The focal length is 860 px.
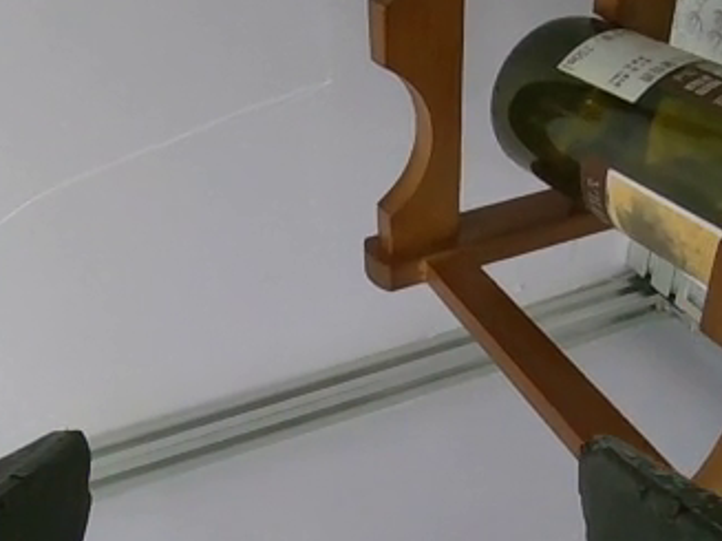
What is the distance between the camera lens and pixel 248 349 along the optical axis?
598 mm

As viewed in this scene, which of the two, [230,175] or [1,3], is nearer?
[1,3]

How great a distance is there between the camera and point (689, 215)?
0.318 m

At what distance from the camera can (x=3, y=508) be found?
0.353 feet

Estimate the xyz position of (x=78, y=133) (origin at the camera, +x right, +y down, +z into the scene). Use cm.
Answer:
(-15.5, -7.4, 47.4)

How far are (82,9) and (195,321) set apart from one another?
21.0cm

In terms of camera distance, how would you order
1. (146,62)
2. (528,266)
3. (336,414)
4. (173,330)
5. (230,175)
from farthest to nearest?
(528,266), (336,414), (173,330), (230,175), (146,62)

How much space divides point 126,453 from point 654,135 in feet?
1.345

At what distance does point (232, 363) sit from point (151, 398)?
6.1cm

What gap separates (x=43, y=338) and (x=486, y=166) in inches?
12.37

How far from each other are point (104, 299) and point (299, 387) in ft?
0.528

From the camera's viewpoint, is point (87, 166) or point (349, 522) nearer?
point (87, 166)

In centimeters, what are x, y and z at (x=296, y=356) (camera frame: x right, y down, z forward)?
(-4.7, 6.3, 61.8)

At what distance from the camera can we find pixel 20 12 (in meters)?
0.432

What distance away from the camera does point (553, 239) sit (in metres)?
0.441

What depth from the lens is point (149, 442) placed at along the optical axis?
0.589 metres

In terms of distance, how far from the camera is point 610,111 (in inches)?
13.83

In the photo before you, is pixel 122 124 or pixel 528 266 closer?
pixel 122 124

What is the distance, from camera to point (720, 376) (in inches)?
25.38

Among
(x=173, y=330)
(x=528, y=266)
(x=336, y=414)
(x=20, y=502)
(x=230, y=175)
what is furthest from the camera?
(x=528, y=266)

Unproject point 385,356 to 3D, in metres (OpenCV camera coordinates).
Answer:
(0.018, 0.065, 0.645)

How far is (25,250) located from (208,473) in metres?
0.201

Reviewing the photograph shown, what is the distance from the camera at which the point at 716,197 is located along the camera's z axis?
310mm
